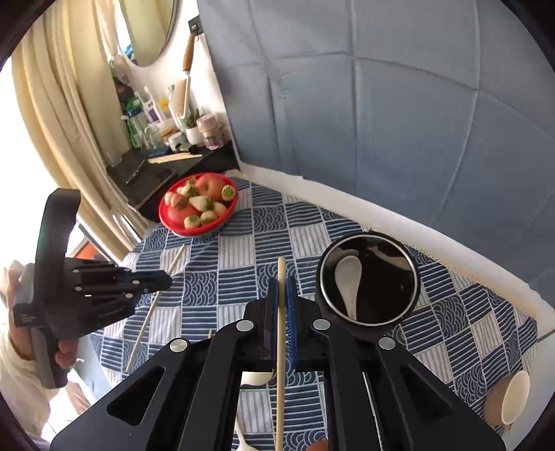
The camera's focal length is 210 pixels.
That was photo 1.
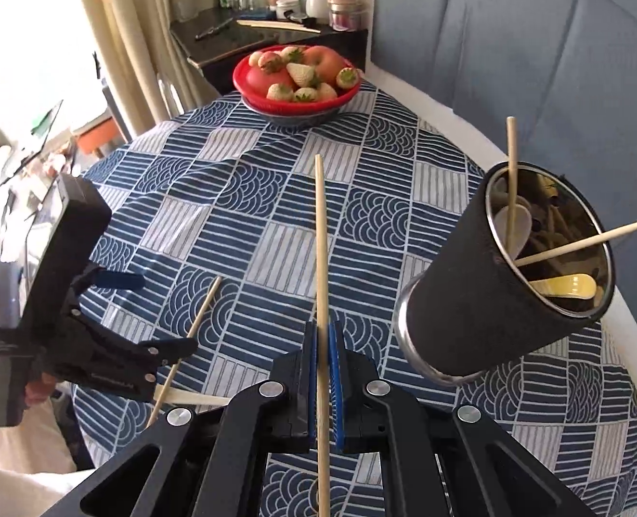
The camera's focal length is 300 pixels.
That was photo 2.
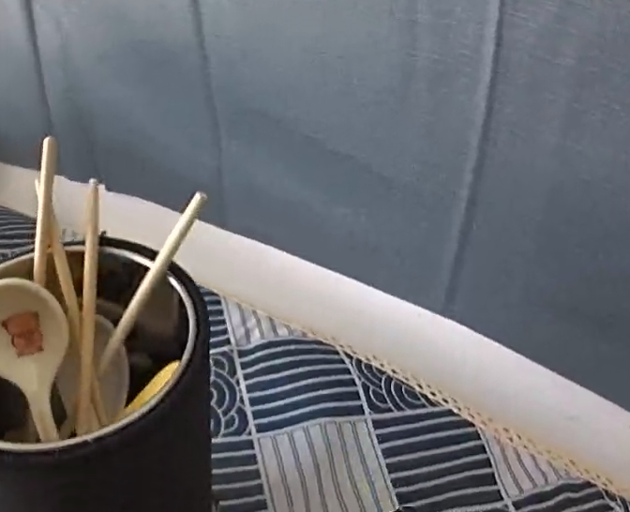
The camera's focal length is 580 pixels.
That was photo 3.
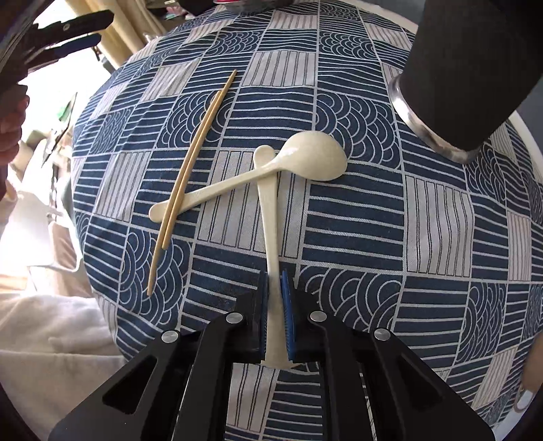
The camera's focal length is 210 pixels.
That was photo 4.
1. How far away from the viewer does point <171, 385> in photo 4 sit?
Around 4.3 cm.
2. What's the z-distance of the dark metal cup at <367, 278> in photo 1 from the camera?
Around 24.0 cm.
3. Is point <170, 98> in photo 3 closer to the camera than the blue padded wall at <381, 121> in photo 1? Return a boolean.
False
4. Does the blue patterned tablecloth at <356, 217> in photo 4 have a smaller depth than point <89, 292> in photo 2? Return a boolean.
True
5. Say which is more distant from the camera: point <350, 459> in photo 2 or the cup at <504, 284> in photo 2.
Point <350, 459> in photo 2.
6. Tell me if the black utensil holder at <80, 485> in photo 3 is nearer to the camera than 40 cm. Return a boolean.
True
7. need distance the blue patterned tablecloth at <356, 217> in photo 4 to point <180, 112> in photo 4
Around 19.1 cm.
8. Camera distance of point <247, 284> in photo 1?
Around 37.1 cm.
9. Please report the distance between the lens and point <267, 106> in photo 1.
Around 43.6 cm.
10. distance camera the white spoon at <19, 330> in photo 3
Around 20.6 cm.
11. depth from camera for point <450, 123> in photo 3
Around 34.7 cm.
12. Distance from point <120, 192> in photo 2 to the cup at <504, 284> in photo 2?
Around 45.3 cm.
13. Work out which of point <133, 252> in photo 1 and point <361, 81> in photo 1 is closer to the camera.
Point <361, 81> in photo 1.
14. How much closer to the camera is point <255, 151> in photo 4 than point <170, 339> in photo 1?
16.3 cm.
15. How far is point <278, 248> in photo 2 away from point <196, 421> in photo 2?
Around 24.2 cm.
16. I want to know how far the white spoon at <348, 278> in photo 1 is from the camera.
Around 23.7 cm.
